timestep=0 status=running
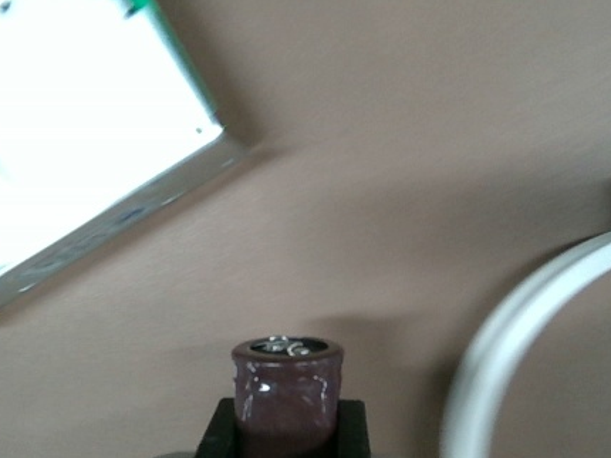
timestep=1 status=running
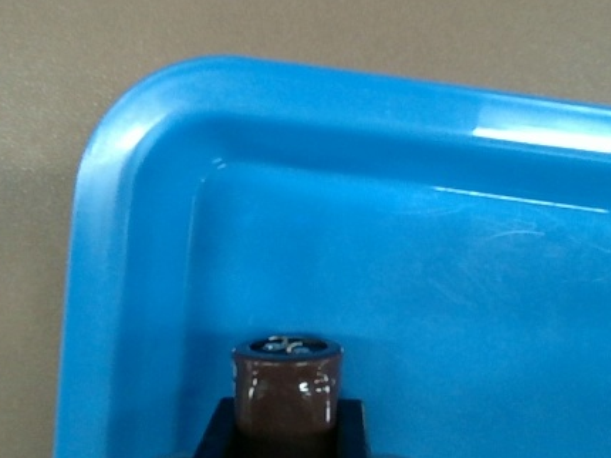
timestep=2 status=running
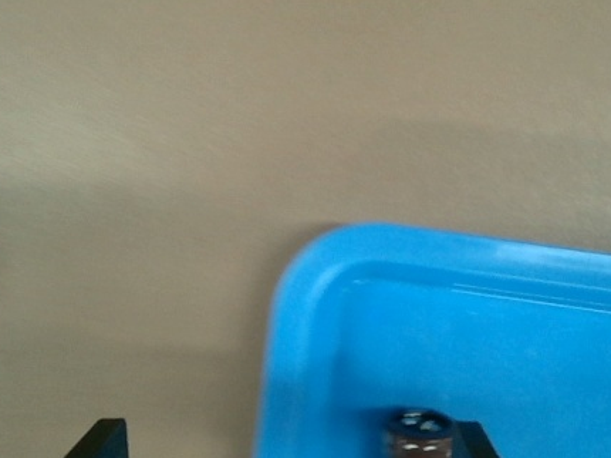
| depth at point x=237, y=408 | 232 millimeters |
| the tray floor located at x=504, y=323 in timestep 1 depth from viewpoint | 163 millimeters |
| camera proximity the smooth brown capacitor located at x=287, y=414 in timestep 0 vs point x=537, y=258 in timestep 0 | the smooth brown capacitor located at x=287, y=414 in timestep 0 |
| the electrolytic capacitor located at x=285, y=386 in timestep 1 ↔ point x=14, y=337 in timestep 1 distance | 89 millimeters |
